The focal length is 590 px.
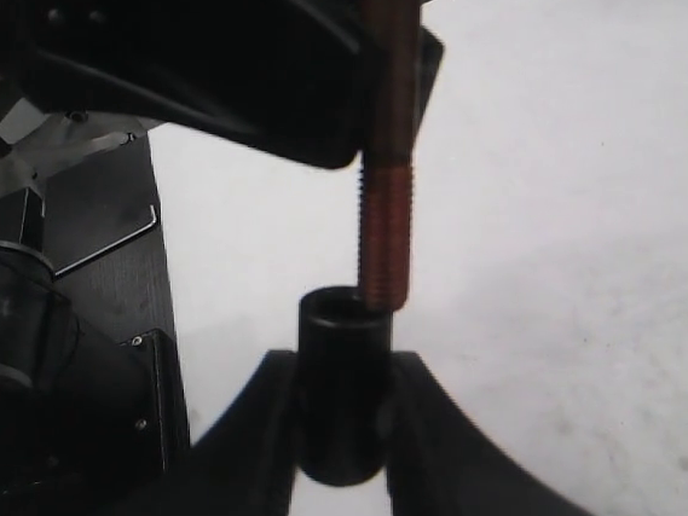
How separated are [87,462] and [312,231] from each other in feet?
0.799

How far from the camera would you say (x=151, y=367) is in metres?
0.470

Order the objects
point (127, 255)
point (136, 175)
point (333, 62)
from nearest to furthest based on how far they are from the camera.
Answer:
point (333, 62) → point (127, 255) → point (136, 175)

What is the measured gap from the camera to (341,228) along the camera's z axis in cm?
50.9

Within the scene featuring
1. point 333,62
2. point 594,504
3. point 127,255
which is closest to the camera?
point 333,62

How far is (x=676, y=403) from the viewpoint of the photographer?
1.167 feet

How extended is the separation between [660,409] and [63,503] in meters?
0.399

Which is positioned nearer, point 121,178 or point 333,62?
point 333,62

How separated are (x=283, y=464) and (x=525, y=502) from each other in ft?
0.129

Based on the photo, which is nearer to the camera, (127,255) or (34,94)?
(34,94)

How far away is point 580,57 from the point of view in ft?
1.747

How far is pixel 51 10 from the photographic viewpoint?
109 mm

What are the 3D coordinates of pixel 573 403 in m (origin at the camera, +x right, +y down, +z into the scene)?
(0.142, 0.089, 0.374)

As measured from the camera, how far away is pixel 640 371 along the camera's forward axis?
372 millimetres

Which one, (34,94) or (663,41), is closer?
(34,94)

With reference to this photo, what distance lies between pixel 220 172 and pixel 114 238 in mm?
124

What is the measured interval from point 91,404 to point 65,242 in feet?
0.835

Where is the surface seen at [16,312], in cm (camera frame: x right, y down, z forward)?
(-19.4, 3.2, 35.8)

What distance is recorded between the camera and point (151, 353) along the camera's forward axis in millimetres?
478

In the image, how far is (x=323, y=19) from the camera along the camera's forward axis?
0.293 ft

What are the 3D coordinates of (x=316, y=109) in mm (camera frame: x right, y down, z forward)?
(-4, -24, 94)

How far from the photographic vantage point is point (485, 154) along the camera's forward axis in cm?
50.5

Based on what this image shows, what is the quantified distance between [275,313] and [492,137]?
0.240 m
